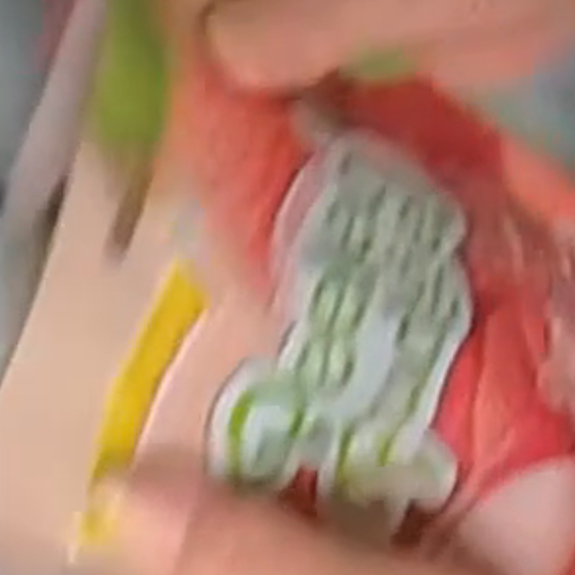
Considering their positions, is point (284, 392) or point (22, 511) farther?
point (284, 392)

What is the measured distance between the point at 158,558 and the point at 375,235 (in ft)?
0.28

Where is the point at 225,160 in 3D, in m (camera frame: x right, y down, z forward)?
(-0.013, -0.026, 0.258)

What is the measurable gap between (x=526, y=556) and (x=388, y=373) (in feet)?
0.23

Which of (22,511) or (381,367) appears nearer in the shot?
(22,511)

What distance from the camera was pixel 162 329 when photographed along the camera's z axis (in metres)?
0.25

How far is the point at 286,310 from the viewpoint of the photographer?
262mm

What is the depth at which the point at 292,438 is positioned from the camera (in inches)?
10.51

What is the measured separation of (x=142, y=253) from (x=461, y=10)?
9.7 centimetres

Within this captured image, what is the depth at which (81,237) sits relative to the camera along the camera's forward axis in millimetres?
237

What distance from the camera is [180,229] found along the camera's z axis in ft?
0.81

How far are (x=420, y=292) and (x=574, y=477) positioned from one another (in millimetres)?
69

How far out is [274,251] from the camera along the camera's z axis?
0.854ft

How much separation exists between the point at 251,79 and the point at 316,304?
0.161 ft

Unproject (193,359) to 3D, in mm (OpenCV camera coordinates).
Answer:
(-19, 14, 252)

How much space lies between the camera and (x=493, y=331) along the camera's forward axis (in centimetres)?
29.6

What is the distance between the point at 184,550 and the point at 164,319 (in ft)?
0.15

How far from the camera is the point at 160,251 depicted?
0.25 m

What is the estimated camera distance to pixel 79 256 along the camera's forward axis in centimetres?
23.7

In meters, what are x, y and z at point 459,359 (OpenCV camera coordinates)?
(0.038, 0.016, 0.288)
